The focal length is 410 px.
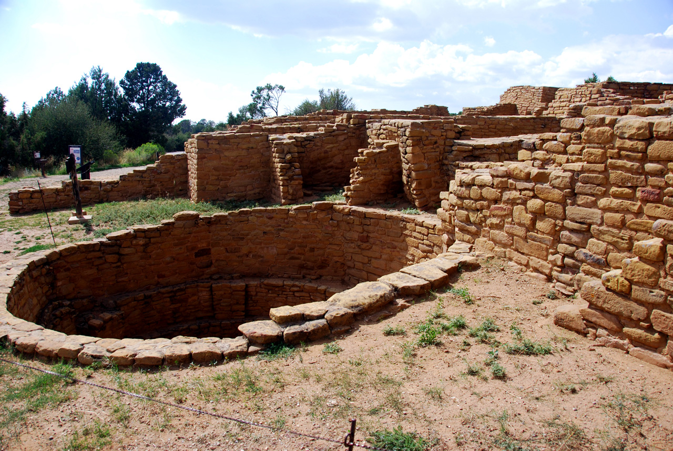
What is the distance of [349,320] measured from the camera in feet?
16.0

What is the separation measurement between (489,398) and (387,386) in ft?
2.76

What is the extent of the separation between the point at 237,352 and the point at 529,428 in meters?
2.91

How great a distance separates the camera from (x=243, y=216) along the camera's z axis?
397 inches

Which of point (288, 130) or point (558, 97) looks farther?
point (558, 97)

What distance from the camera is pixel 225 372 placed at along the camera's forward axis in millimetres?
4121

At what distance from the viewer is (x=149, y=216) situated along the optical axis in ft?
34.0

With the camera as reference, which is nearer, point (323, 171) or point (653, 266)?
point (653, 266)

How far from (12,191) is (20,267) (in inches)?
265

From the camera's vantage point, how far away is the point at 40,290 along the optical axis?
7551mm

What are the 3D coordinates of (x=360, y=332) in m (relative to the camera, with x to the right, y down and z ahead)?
(0.27, 1.22, 4.69)

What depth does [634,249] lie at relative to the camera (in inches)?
146

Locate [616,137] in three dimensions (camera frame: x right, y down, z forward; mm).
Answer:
(2781, -878, 4086)

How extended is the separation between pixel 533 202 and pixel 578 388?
8.06 feet

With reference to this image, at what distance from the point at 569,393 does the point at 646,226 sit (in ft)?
5.81

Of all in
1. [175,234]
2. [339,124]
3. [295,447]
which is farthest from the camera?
[339,124]

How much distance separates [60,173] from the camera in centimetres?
1916

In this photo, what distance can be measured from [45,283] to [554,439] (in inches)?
336

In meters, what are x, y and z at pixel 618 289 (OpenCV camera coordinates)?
(2.58, 0.59, 3.77)

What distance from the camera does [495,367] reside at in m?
3.61

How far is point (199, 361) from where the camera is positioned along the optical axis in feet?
14.7

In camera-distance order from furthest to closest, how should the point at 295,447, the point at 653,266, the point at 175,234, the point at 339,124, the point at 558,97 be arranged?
1. the point at 558,97
2. the point at 339,124
3. the point at 175,234
4. the point at 653,266
5. the point at 295,447

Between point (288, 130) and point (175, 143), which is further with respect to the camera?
point (175, 143)
